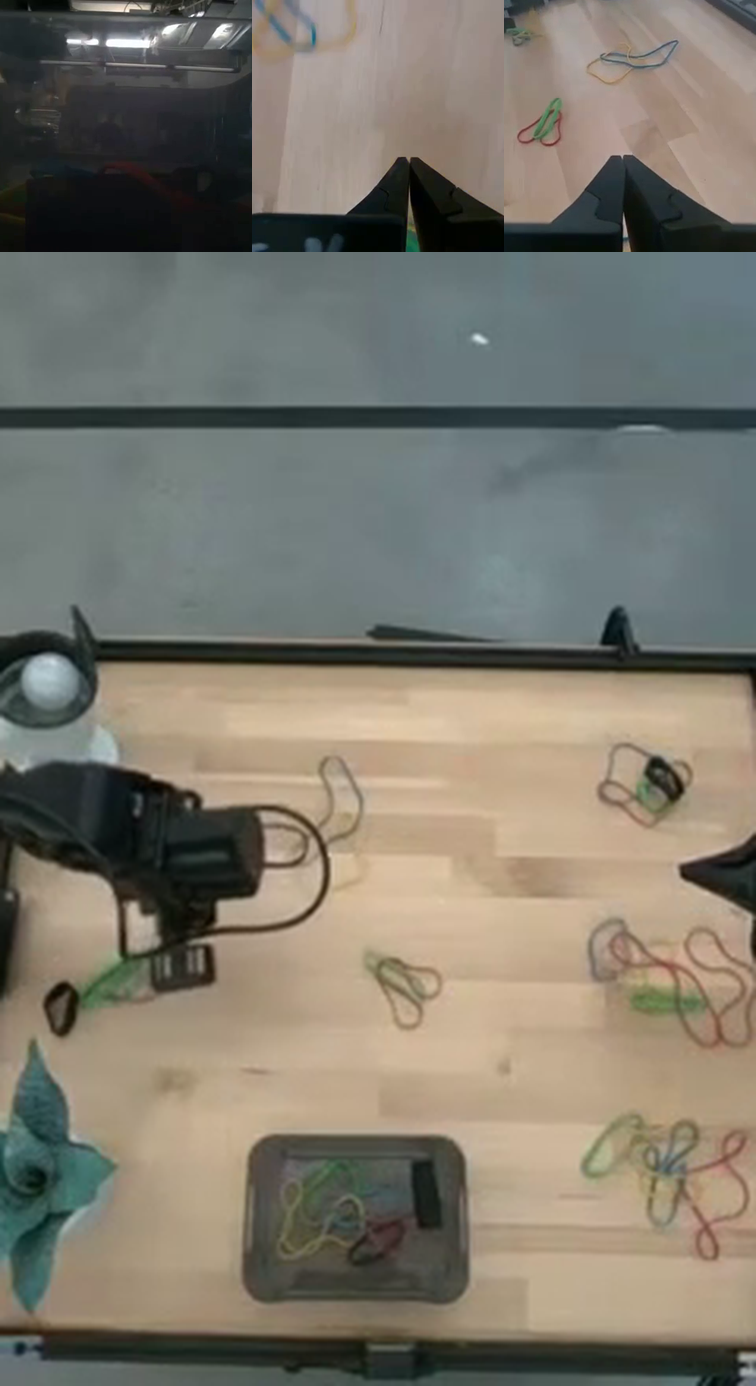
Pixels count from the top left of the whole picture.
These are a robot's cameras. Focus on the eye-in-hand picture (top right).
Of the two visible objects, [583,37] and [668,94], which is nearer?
[668,94]

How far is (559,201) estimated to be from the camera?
12.37 inches

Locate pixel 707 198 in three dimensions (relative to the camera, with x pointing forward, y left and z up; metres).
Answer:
(0.309, -0.083, -0.079)

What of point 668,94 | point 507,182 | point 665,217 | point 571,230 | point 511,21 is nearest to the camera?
point 571,230

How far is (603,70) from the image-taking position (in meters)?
0.473

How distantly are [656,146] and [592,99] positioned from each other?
133 mm

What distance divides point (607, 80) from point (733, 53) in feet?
0.695

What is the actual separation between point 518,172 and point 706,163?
23.7 centimetres

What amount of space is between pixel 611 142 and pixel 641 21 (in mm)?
318

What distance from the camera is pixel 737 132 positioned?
0.366 meters

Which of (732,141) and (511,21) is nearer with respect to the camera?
(732,141)

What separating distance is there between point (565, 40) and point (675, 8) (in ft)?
0.796

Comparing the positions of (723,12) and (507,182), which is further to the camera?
(723,12)

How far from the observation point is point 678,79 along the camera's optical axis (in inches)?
17.48

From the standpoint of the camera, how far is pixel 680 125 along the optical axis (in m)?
0.381

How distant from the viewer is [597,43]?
53.1 centimetres

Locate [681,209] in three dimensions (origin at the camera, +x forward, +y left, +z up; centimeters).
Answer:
(6.8, -1.2, -2.0)

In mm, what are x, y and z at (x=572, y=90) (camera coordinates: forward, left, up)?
(446, 97, 59)

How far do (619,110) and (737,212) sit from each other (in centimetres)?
20.3

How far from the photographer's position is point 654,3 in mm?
615

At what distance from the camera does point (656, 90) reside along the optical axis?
43.0 centimetres

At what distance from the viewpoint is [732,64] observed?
1.502ft

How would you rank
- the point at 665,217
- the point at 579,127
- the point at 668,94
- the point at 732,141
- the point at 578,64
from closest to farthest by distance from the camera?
the point at 665,217 < the point at 732,141 < the point at 579,127 < the point at 668,94 < the point at 578,64
